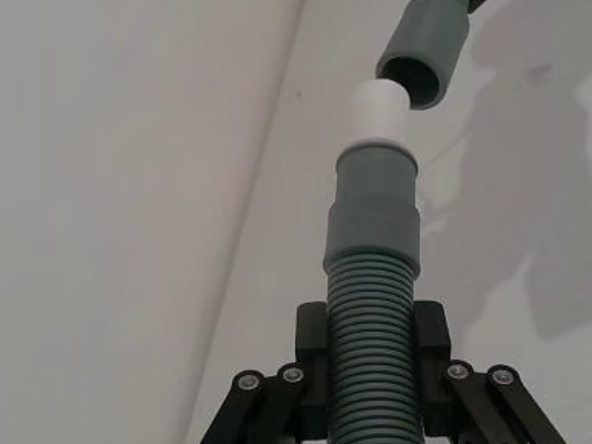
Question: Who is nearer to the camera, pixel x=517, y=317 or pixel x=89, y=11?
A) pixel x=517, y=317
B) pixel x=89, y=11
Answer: A) pixel x=517, y=317

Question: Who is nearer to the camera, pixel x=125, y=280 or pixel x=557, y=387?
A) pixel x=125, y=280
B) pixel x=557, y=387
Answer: B) pixel x=557, y=387

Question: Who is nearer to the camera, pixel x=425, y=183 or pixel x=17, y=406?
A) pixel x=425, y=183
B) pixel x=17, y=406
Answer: B) pixel x=17, y=406

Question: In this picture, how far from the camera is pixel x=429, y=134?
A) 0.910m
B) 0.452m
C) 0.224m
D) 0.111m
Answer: B) 0.452m

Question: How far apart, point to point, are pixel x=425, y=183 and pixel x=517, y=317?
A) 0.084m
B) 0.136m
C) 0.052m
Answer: B) 0.136m

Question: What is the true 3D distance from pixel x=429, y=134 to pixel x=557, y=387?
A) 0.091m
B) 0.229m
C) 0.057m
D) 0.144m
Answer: B) 0.229m

